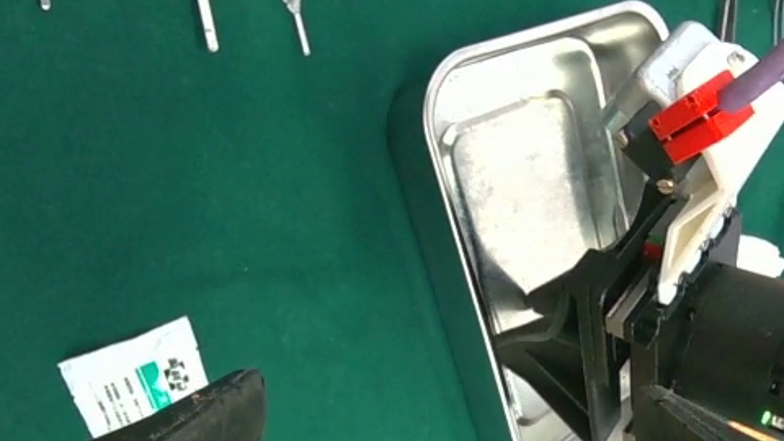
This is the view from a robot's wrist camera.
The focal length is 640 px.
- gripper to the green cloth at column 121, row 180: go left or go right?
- Left
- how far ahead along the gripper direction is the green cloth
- 4.0 inches
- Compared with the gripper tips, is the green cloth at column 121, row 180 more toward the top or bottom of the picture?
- Top
